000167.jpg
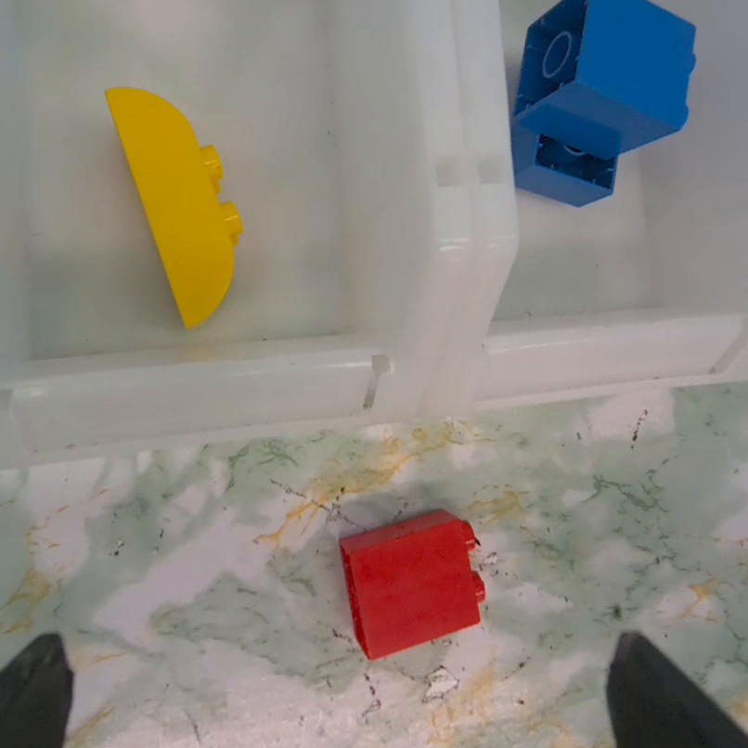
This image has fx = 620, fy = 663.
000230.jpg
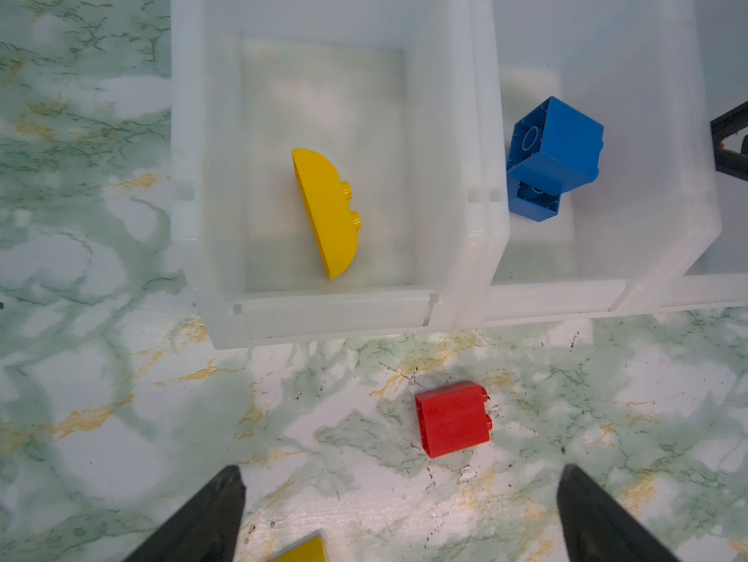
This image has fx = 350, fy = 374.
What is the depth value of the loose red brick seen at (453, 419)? 20.7 cm
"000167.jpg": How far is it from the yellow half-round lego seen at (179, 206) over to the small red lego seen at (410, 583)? 12.8 cm
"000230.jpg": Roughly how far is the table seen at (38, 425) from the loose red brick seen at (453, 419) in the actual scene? 21.4 cm
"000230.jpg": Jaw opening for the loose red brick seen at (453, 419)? 4.1 cm
